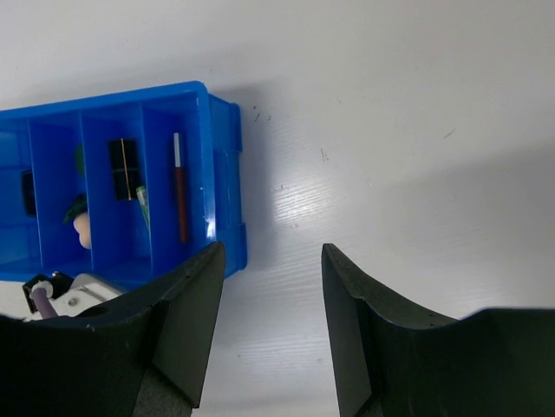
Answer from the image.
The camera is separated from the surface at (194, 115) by 0.383 m.
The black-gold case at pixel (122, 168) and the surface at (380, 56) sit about 0.315 m from each other.
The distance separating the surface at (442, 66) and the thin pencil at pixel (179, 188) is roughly 0.304 m.
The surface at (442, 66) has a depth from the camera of 0.317 m.
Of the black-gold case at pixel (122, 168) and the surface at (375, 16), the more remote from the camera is the black-gold case at pixel (122, 168).
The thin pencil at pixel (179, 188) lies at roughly 0.397 m from the camera.
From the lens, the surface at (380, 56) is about 0.332 m away.
